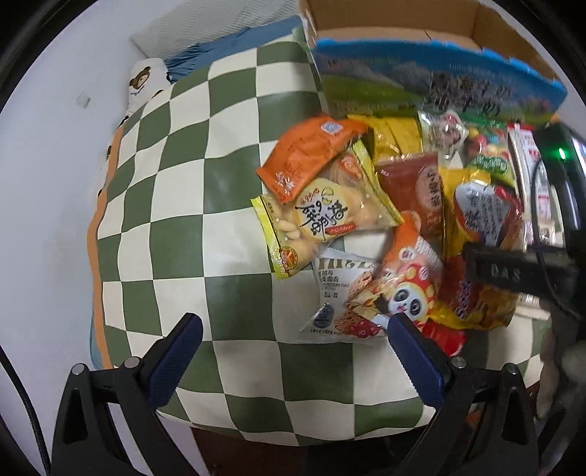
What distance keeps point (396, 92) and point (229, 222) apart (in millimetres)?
232

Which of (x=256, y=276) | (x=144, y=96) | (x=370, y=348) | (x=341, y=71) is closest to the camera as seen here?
(x=341, y=71)

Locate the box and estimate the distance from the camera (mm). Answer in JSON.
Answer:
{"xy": [432, 84], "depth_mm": 147}

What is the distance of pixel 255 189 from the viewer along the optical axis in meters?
0.25

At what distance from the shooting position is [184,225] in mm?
254

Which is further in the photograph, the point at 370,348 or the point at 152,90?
the point at 152,90

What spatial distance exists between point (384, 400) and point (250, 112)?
0.36 meters

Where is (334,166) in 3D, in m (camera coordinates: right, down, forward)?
(0.041, -0.074, 0.200)

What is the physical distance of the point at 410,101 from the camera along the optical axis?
181mm

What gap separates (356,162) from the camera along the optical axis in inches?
7.73

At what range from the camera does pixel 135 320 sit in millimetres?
253

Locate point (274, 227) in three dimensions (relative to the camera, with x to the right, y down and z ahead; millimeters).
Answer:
(-17, -19, 234)

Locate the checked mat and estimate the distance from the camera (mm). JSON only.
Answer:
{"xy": [190, 205], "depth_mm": 255}

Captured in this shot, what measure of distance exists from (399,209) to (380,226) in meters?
0.03

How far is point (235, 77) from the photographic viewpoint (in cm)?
25.0

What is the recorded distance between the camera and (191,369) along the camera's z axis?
23.3 centimetres

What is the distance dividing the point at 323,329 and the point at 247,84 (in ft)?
1.02

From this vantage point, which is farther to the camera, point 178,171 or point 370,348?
point 178,171

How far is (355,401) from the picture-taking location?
19.0 cm
